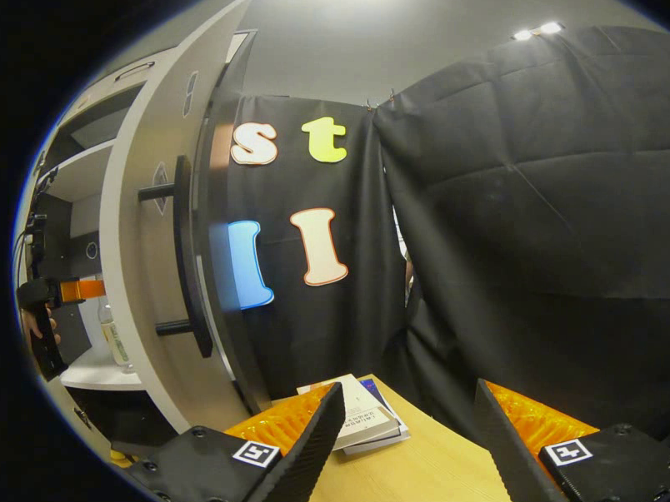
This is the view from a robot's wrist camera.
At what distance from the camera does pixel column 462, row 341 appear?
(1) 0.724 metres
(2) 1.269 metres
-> 1
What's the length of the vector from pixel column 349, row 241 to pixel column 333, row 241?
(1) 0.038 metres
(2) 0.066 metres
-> 2
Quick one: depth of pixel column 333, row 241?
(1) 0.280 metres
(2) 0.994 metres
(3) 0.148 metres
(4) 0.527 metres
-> 2
